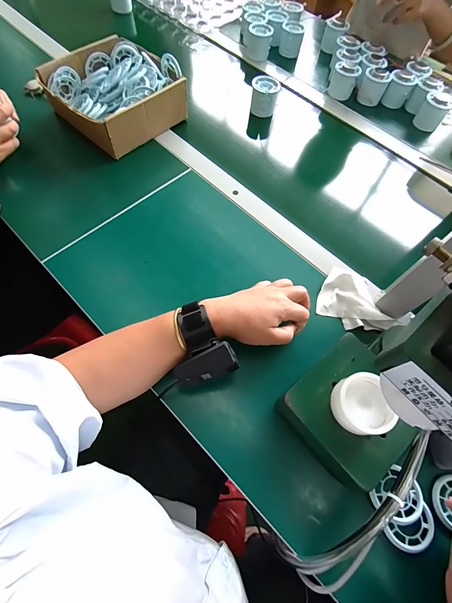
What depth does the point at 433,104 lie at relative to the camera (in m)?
0.626

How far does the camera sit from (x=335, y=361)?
0.355 meters

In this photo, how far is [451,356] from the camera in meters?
0.157

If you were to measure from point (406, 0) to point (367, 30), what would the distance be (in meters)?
0.296

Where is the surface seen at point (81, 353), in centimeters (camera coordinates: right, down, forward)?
(-16.3, 5.8, 33.8)

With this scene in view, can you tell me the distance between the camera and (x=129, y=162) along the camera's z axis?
0.554 m

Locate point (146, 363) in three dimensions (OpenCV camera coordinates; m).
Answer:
(-0.090, 0.070, 0.337)

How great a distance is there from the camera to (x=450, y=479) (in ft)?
1.152

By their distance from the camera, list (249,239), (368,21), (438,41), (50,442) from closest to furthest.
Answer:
(50,442)
(249,239)
(438,41)
(368,21)

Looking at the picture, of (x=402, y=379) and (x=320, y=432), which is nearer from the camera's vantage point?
(x=402, y=379)

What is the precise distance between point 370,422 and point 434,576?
0.167m

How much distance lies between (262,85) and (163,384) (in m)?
0.609

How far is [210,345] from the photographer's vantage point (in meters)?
0.340

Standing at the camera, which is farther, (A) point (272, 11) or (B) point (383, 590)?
(A) point (272, 11)

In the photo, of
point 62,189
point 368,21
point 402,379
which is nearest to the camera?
point 402,379

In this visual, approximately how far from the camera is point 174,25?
32.20 inches

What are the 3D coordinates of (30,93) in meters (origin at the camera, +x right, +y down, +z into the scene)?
(-0.403, -0.430, 0.618)

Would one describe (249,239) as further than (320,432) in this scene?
Yes

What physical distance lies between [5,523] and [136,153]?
0.561 meters

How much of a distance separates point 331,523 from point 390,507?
0.081 m

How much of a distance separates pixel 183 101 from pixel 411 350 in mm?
616

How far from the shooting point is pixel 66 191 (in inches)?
21.52

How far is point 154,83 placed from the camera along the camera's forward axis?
53.7cm
